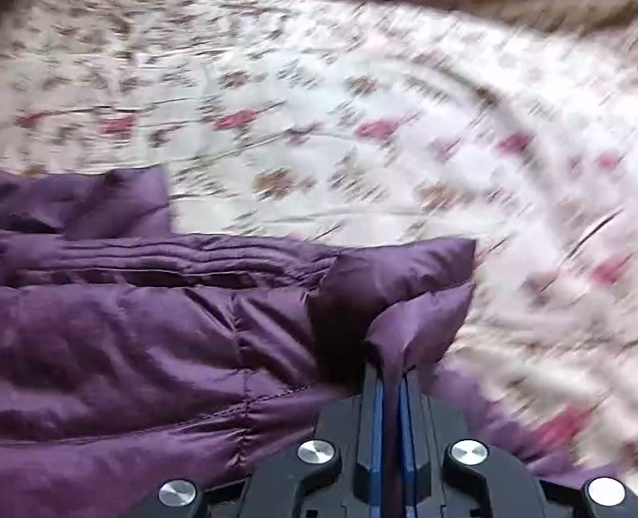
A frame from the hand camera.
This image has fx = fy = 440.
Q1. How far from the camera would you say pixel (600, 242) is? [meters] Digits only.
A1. 0.253

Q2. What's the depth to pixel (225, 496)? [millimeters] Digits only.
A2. 72

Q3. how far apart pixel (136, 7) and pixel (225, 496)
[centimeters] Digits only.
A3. 68.1

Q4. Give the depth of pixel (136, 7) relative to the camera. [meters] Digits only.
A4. 0.545

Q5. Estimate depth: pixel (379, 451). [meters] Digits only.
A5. 0.078

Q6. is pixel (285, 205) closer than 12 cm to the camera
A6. Nope.

